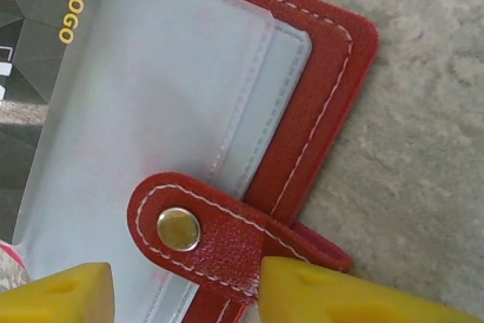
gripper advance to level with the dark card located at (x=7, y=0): 4.6 cm
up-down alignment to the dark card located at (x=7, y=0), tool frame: 4.7 cm up
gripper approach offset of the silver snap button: 0.6 cm
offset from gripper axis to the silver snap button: 0.2 cm left; 0.7 cm up
